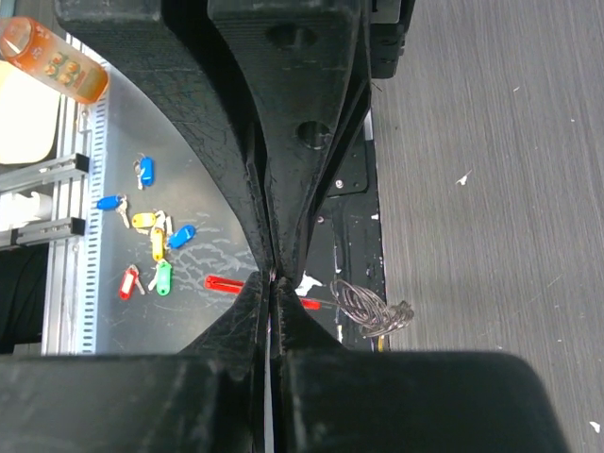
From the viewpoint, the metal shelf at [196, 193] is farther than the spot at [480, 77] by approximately 11.2 cm.
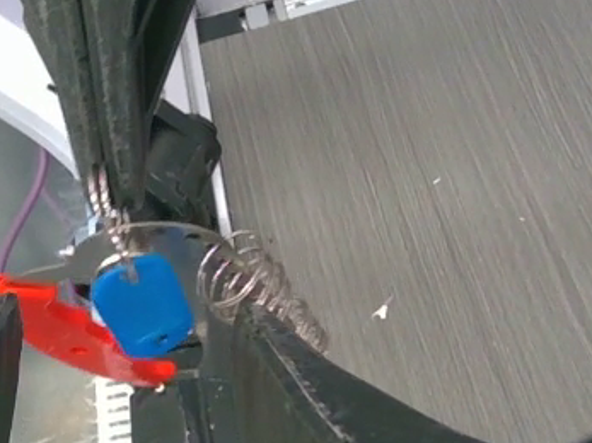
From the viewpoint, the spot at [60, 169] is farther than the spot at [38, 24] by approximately 52.1 cm.
